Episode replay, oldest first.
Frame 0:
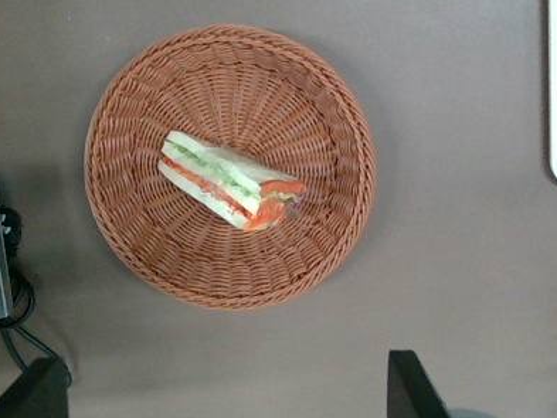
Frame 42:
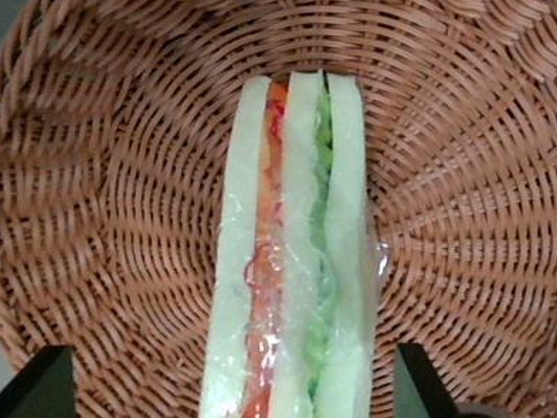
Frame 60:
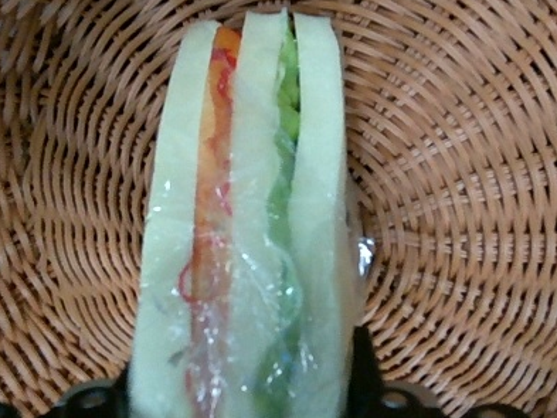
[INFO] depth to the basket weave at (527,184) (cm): 17.6
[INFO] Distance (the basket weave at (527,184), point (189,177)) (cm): 10.9
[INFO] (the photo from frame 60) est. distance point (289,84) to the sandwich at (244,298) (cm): 6.1
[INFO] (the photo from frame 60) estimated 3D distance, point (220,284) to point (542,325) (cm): 12.3
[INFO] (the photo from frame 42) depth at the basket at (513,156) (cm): 22.2
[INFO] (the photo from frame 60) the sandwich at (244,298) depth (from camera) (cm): 13.3
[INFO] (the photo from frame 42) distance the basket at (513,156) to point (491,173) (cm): 1.1
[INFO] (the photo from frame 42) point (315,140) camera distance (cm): 20.0
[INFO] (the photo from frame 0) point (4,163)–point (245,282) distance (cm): 29.9
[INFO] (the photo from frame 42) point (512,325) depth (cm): 24.5
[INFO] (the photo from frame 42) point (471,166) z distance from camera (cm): 22.7
